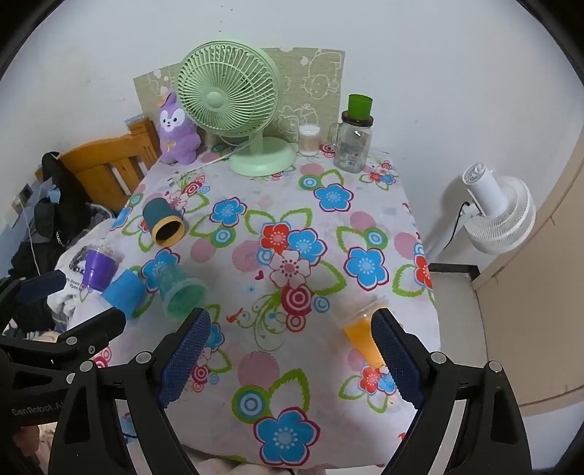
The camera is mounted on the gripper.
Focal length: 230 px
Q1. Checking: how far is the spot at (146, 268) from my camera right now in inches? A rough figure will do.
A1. The camera is 15 in from the spot at (146, 268).

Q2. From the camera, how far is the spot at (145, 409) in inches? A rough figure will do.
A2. It's about 2 in away.

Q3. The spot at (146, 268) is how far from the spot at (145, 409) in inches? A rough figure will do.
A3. Roughly 16 in.

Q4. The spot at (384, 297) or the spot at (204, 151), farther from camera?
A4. My answer is the spot at (204, 151).

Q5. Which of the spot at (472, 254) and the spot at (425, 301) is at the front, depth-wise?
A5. It looks like the spot at (425, 301) is nearer.

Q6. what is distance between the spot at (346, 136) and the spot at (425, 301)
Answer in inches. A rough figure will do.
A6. My estimate is 15 in.

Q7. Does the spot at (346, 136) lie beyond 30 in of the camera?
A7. No

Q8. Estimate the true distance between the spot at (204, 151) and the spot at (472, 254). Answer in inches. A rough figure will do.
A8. Roughly 54 in in a straight line.

